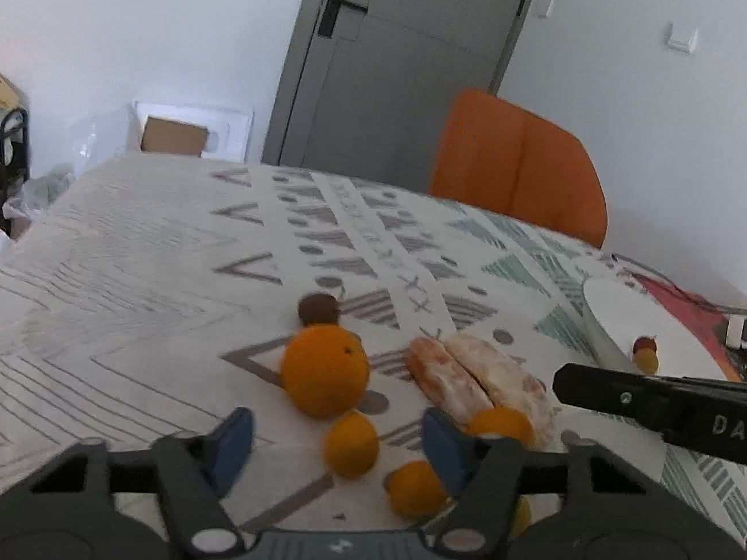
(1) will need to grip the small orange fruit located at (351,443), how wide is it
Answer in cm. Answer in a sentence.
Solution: The physical width of the small orange fruit located at (351,443) comes out to 2.3 centimeters.
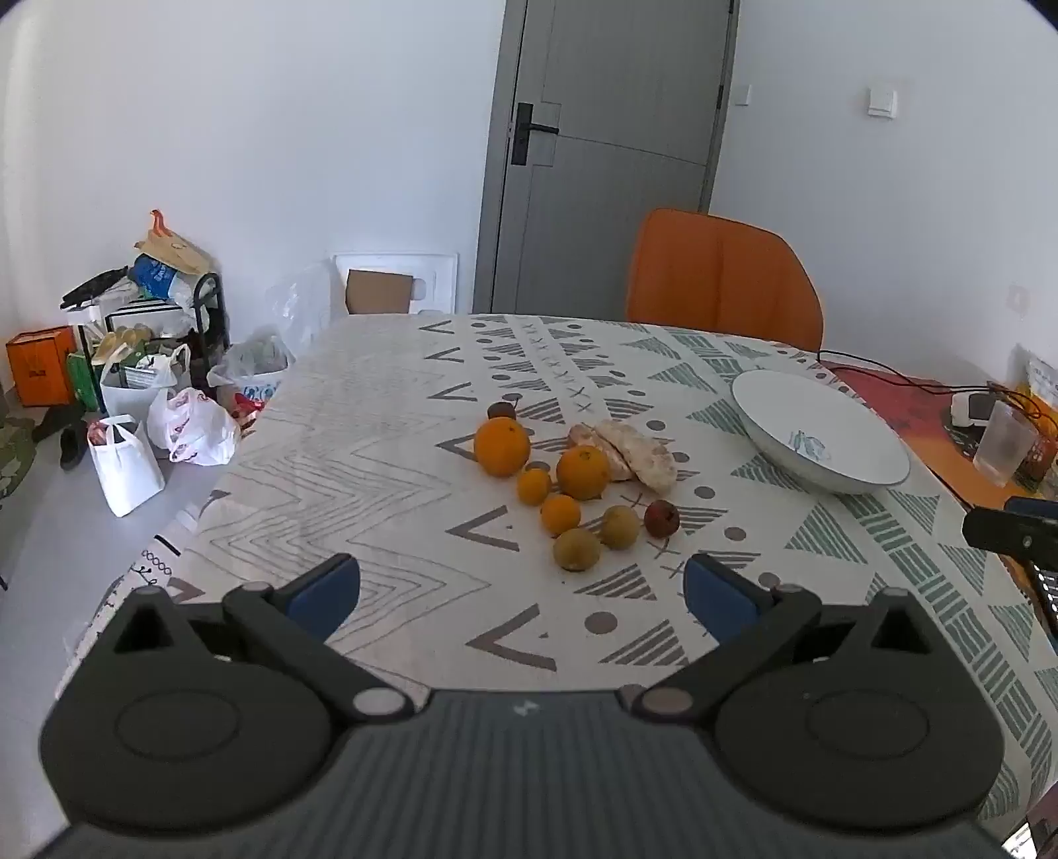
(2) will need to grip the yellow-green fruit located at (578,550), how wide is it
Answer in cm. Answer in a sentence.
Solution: The physical width of the yellow-green fruit located at (578,550) comes out to 2.9 centimeters.
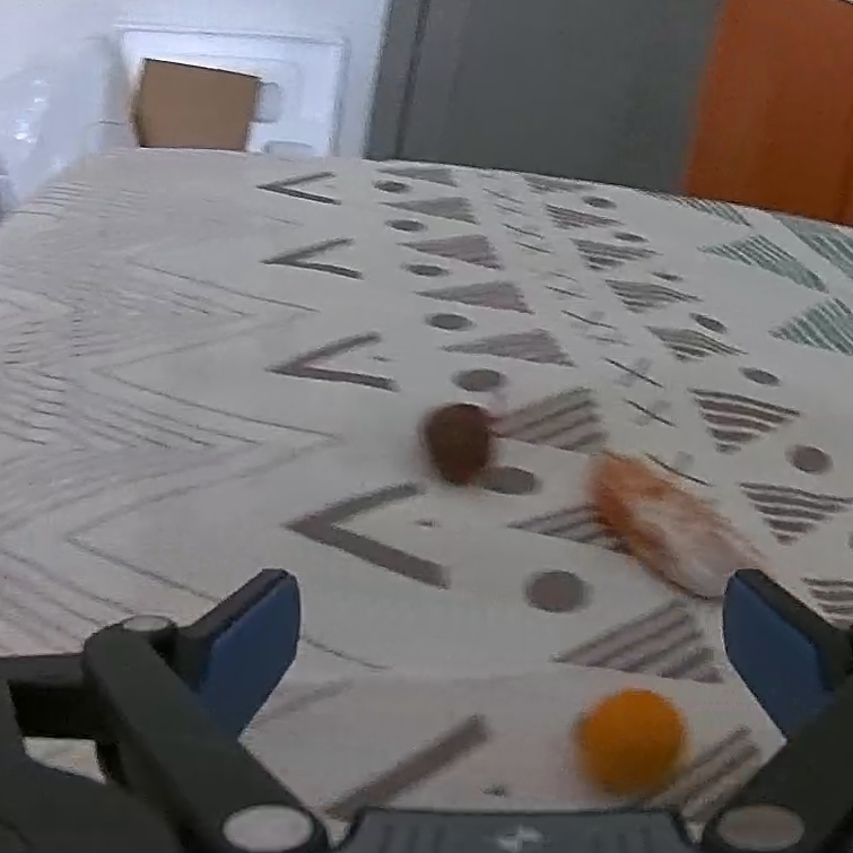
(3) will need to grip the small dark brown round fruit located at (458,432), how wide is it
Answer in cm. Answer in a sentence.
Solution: The physical width of the small dark brown round fruit located at (458,432) comes out to 2.2 centimeters.
